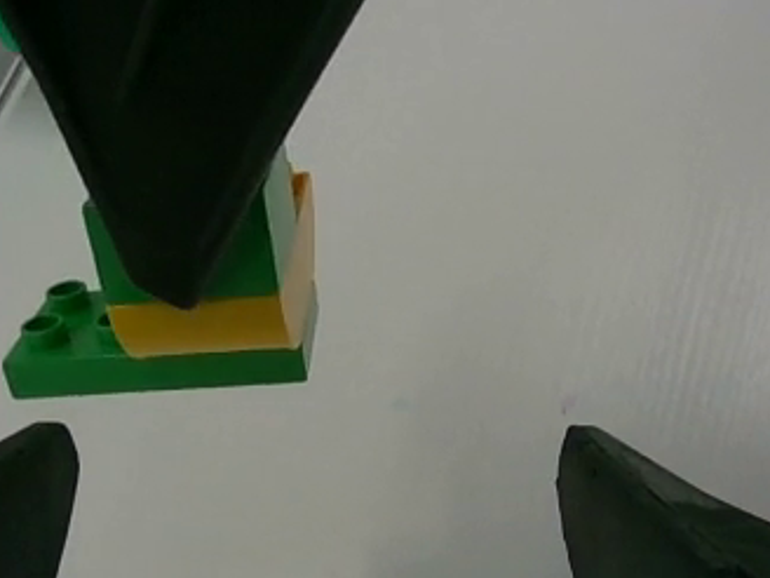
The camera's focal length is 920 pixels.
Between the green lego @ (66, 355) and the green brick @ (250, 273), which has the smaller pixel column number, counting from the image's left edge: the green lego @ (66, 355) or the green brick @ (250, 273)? The green lego.
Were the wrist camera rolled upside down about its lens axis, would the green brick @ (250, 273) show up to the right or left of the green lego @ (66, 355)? Left.
